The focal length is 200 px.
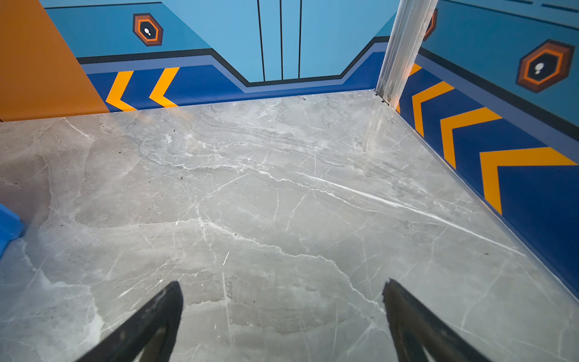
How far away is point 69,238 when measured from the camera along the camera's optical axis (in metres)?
0.21

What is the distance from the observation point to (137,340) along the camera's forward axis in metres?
0.07

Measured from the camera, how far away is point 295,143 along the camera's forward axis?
0.997 ft

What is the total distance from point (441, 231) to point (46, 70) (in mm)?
638

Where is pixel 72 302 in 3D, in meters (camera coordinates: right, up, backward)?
(-0.176, -0.100, -0.170)

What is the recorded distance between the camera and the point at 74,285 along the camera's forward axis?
0.18m

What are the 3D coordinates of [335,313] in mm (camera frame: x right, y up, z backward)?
(42, -103, -161)

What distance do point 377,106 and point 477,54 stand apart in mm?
137

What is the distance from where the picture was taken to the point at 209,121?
0.35 metres

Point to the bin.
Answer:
[7, 225]

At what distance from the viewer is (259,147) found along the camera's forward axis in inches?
11.81

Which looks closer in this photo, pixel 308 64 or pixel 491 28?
pixel 491 28

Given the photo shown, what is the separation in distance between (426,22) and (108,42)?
542 millimetres

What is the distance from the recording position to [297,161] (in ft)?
0.91

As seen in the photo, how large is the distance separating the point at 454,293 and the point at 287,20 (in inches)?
16.44

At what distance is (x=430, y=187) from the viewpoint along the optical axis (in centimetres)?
24.3

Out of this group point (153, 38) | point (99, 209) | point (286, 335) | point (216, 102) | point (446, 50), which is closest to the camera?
point (286, 335)

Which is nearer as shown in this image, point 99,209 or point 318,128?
point 99,209
